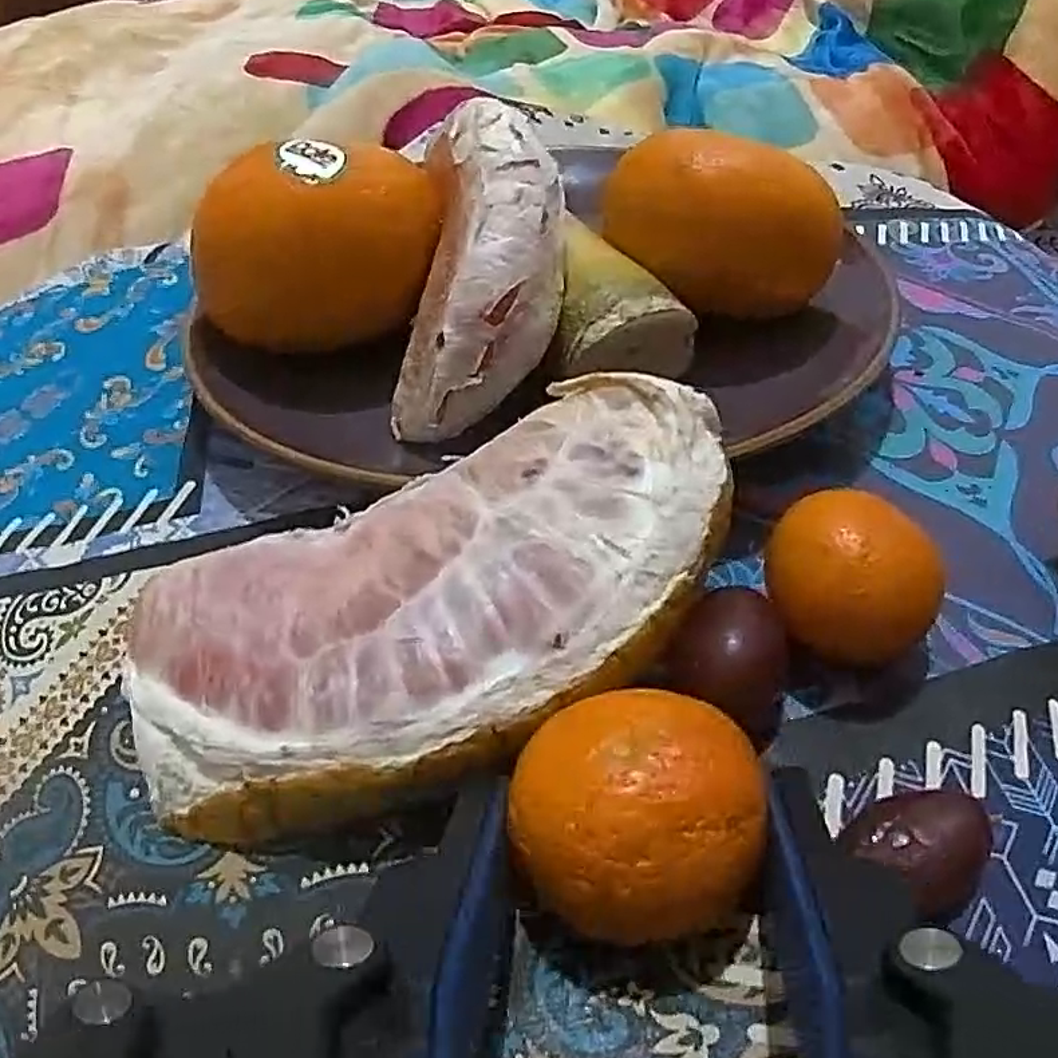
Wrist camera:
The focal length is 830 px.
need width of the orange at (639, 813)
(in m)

0.035 m

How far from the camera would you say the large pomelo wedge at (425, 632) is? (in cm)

11.8 cm

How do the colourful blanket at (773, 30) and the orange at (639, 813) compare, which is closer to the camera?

the orange

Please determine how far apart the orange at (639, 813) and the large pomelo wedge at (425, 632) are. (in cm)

4.2 cm

